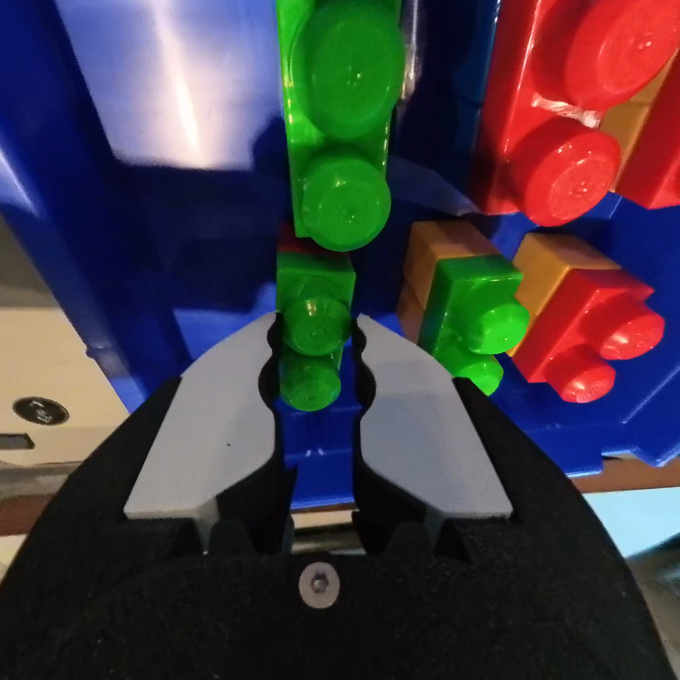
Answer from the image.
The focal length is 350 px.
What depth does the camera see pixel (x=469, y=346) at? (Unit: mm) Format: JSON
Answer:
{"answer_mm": 151}
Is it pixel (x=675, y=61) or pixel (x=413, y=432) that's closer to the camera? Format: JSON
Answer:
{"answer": "pixel (x=413, y=432)"}
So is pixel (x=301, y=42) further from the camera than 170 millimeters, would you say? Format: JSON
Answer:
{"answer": false}
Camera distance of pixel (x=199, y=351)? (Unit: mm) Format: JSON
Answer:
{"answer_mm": 228}
